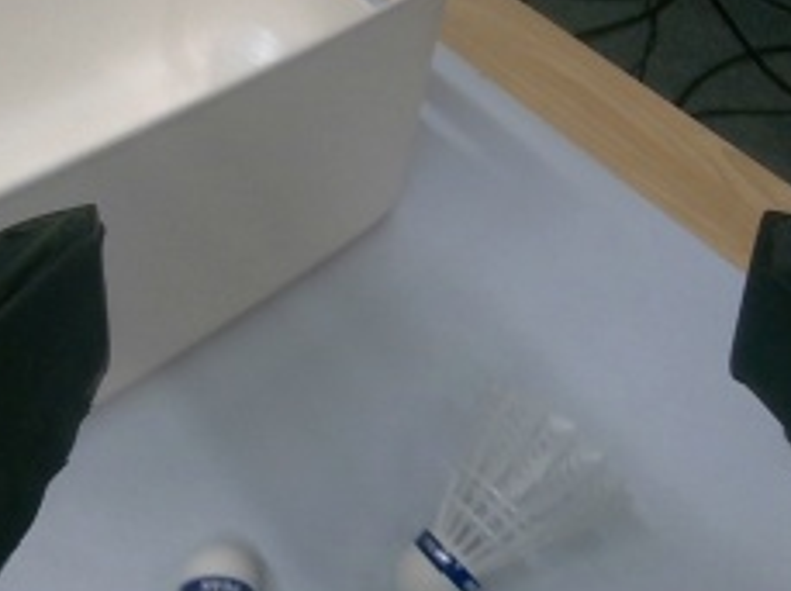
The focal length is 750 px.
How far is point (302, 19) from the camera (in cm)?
36.4
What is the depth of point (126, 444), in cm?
28.9
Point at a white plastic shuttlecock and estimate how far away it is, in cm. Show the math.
Position in the image: (226, 568)
Edges: (184, 582), (260, 582)
Size in pixels = 260 - 184 = 76 px
True size: about 2.4 cm
Depth = focal length * true size / size in pixels = 750 * 2.4 / 76 = 23.7 cm
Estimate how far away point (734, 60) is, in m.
1.472
